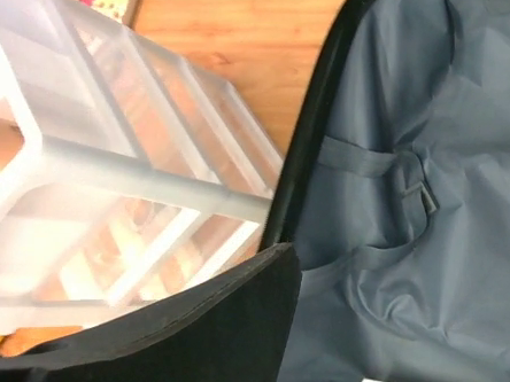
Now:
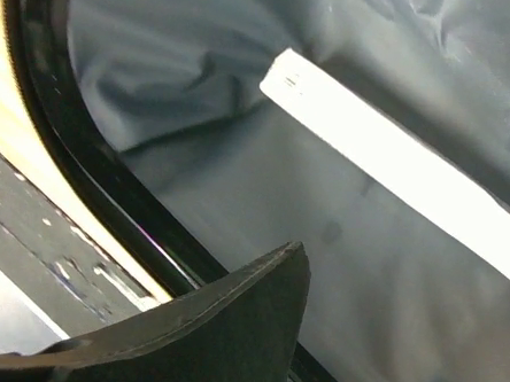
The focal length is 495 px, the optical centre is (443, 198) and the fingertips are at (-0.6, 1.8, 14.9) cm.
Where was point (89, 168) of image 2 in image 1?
out of view
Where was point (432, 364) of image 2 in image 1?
out of view
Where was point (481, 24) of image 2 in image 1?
[463, 318]
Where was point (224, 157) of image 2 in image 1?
out of view
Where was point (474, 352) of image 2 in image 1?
out of view
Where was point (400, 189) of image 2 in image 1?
out of view
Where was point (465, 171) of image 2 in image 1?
out of view
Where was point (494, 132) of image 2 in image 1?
[495, 377]
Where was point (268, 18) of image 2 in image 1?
[347, 367]
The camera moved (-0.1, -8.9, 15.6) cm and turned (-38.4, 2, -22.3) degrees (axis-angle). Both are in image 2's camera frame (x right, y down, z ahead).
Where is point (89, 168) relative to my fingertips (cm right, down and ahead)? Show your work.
In image 1: out of view, so can't triangulate
Depth ≈ 20.9 cm
Right of the camera ≈ -15.2 cm
Down from the camera ≈ -1.3 cm
Offset = (right, down, depth) - fingertips = (-15.2, -1.3, 20.9) - (-0.6, 1.8, 14.9) = (-14.6, -3.1, 6.0) cm
Is that point where the fingertips would close? no
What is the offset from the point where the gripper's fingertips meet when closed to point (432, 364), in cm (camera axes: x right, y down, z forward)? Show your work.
In image 1: out of view, so can't triangulate
Depth ≈ 22.5 cm
Right of the camera = (x - centre x) · depth / focal length = (432 - 443) · 22.5 / 495 = -0.5 cm
Down from the camera = (y - centre y) · depth / focal length = (364 - 198) · 22.5 / 495 = 7.5 cm
Offset = (right, down, depth) - fingertips = (-0.5, 7.5, 22.5) - (-0.6, 1.8, 14.9) = (0.1, 5.7, 7.6) cm
Is that point where the fingertips would close? no
